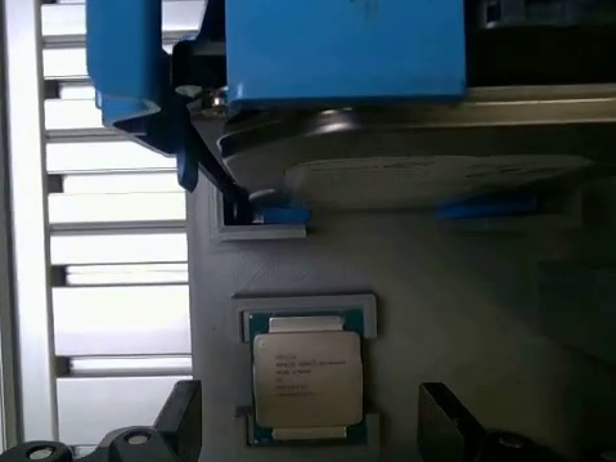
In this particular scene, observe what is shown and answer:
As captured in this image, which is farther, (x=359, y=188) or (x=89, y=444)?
(x=89, y=444)

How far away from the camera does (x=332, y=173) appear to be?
0.099 m

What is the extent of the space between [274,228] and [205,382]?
78 mm

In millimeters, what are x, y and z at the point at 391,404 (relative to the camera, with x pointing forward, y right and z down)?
(208, 34, 71)

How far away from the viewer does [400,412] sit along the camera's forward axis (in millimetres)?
209

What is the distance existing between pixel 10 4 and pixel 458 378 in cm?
24.3

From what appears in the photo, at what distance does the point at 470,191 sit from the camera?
0.151 meters

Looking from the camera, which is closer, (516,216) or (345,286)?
(516,216)

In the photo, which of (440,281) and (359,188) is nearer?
(359,188)

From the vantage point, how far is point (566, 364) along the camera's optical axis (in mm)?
212

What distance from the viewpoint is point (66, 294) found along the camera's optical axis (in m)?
0.207

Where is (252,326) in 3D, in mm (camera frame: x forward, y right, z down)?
(194, -21, 37)

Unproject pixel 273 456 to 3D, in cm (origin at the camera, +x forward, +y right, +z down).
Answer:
(20.1, -1.4, 9.1)

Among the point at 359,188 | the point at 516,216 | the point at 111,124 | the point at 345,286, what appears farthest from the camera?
the point at 345,286

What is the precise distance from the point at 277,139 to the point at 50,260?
0.176 metres

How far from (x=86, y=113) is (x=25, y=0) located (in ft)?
0.176

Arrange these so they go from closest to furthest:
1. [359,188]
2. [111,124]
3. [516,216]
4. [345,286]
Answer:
1. [111,124]
2. [359,188]
3. [516,216]
4. [345,286]

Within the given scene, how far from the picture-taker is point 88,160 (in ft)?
0.682

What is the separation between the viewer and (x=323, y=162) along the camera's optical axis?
0.087 metres

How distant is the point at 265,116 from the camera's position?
68 millimetres

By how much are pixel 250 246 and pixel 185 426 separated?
9.5 cm

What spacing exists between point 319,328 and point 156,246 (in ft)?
0.250

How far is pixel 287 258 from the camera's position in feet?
0.672
